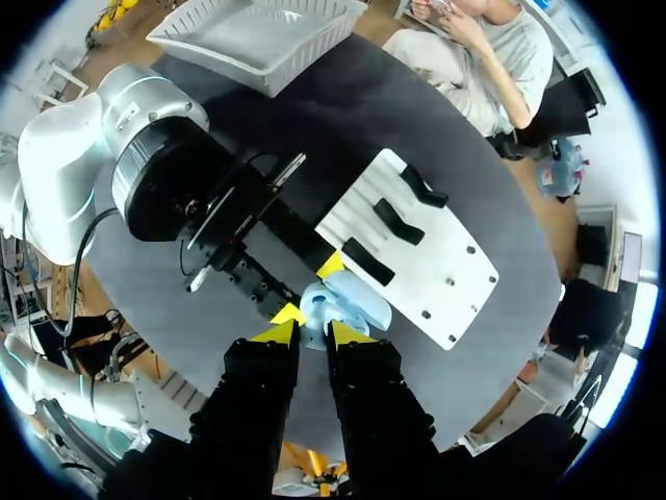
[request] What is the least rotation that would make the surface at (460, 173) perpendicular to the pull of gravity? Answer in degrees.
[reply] Around 0°
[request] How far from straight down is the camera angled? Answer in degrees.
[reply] Around 8°
